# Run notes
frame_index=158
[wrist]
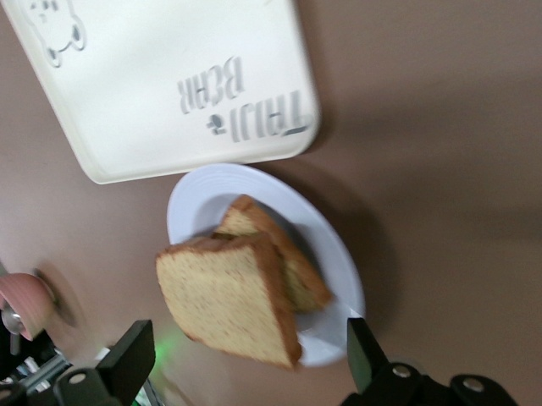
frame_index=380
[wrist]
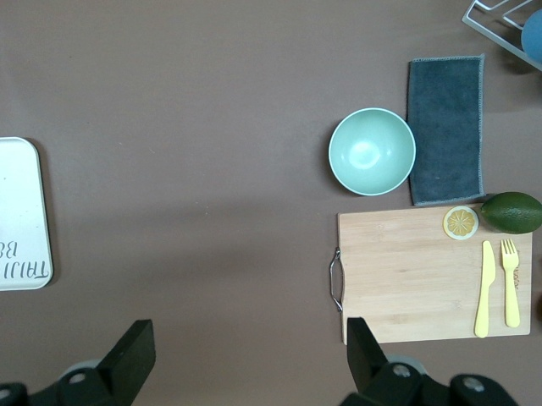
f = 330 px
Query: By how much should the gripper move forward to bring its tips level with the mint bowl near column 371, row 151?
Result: 39.2 centimeters
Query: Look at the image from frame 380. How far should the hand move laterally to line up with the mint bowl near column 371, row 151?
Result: 17.8 centimeters to the right
